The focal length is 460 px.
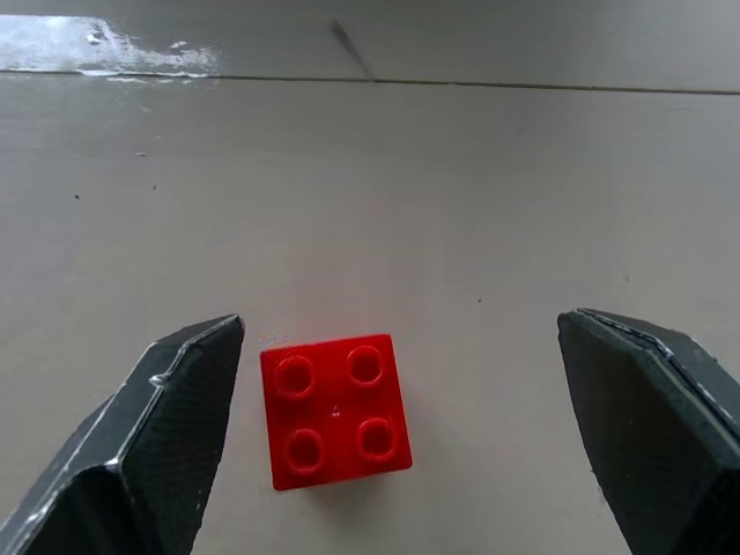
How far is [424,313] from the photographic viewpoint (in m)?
0.13

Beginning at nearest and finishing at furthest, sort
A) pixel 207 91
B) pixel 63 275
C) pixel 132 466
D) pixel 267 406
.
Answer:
pixel 132 466 → pixel 267 406 → pixel 63 275 → pixel 207 91

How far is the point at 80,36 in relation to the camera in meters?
0.16

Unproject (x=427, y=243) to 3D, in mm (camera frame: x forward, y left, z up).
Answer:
(145, -20, 11)

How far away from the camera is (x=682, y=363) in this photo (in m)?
0.07

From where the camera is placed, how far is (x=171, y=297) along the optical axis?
0.13 metres

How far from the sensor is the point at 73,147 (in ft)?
0.48

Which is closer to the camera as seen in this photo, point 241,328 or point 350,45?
point 241,328

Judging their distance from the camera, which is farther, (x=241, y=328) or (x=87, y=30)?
(x=87, y=30)

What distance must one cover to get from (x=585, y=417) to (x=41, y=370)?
0.449ft

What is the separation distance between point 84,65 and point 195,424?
150 millimetres

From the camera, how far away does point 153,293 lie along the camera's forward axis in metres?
0.13

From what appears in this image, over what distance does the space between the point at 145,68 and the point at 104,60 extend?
0.049 feet

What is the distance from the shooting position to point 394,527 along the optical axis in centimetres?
11.1

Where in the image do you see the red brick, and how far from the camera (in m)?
(334, 409), 0.098 m

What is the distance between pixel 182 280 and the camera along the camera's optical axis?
0.13 metres

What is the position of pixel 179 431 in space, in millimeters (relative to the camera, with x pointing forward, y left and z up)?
(69, 28, -24)

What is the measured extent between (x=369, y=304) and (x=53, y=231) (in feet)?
0.32
